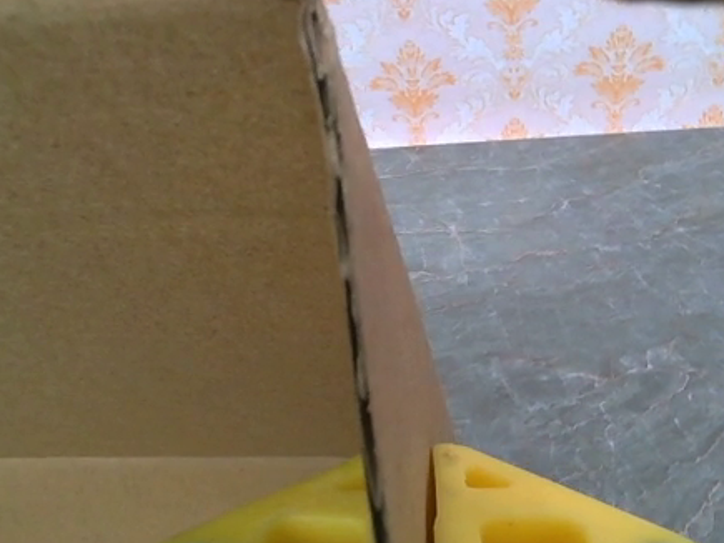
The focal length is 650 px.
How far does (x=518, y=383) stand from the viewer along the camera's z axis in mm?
266

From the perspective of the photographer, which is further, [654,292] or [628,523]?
[654,292]

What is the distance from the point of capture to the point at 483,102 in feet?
1.49

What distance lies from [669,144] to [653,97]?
0.05 m

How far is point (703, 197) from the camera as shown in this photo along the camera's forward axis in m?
0.35

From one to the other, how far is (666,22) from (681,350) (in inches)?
9.94

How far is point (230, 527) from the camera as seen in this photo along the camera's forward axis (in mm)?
72

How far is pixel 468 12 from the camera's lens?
418mm

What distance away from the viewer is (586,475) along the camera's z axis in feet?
0.74

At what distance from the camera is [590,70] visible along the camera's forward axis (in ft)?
1.41

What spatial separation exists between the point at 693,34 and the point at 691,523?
1.096 ft

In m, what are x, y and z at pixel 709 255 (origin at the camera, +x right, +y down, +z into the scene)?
(0.175, -0.008, 0.311)

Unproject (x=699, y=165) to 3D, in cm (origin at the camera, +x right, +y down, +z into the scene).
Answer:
(20.8, -6.5, 37.8)

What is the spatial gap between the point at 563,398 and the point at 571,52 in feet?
0.89

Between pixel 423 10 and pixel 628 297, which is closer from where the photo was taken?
pixel 628 297

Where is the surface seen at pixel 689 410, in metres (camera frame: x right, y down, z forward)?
(0.126, 0.054, 0.241)

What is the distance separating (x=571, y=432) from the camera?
243 millimetres

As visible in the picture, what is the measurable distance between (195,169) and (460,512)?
0.05 meters

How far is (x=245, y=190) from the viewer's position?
8.6 centimetres

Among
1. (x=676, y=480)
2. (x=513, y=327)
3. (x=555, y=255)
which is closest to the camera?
(x=676, y=480)

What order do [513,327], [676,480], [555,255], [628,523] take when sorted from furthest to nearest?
[555,255]
[513,327]
[676,480]
[628,523]

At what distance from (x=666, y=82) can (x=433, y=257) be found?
0.755ft

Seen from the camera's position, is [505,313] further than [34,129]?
Yes
